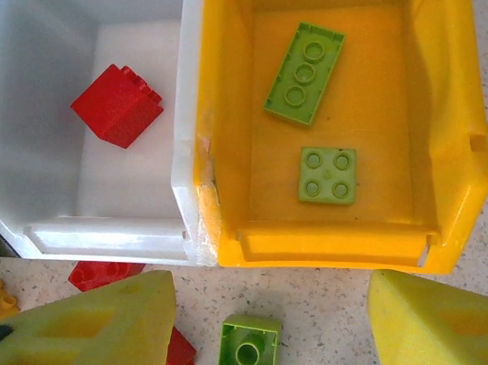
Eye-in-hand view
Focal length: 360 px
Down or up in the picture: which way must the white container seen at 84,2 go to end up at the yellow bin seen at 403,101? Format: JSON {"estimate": "down"}
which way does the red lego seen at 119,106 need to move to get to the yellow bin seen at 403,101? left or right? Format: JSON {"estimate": "right"}
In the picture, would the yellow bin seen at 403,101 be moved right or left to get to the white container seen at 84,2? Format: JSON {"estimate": "left"}
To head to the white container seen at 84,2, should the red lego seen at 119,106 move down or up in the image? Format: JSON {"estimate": "up"}
